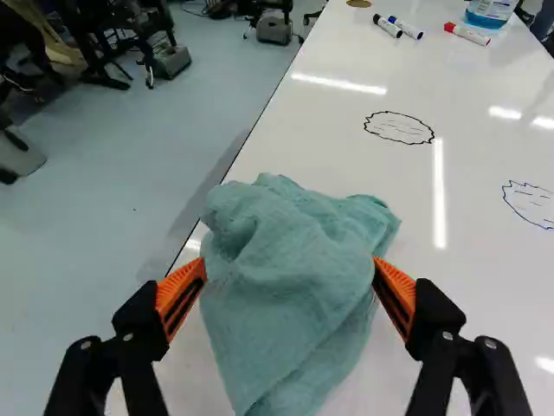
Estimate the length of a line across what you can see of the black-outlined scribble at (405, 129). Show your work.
Physical span ≈ 10.5 cm
Edges: (365, 120), (433, 136)
Span in pixels = √((433 − 365)² + (136 − 120)²) = 70 px
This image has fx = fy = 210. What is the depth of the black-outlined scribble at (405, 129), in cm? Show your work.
Depth = focal length × physical span / span in pixels = 210 × 10.5 / 70 = 31.5 cm
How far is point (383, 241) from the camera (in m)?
0.20
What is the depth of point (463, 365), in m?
0.10
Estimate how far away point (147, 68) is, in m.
1.71
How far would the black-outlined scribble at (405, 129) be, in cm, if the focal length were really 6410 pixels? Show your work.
Depth = focal length × physical span / span in pixels = 6410 × 10.5 / 70 = 961.5 cm
